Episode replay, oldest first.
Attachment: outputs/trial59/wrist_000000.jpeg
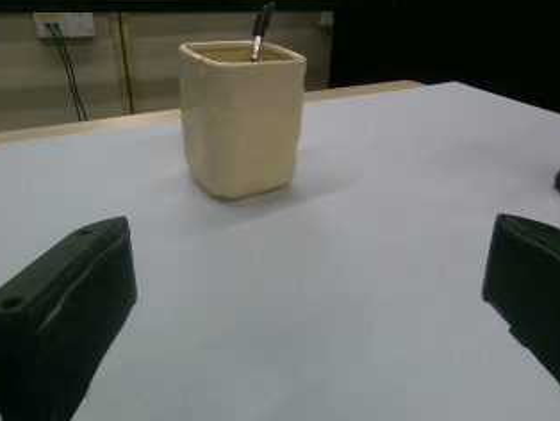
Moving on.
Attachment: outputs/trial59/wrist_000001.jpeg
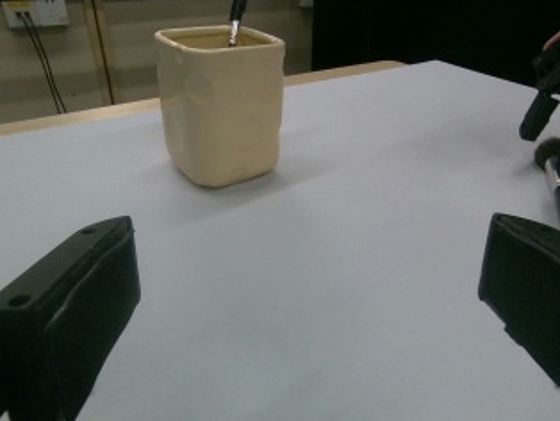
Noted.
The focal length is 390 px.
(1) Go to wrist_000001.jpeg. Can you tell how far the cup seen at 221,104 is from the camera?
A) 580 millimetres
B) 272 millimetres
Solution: B
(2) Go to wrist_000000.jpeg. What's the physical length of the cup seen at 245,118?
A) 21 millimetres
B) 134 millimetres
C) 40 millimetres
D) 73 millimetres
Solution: B
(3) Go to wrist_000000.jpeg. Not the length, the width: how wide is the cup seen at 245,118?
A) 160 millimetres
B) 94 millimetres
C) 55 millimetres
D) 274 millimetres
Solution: B
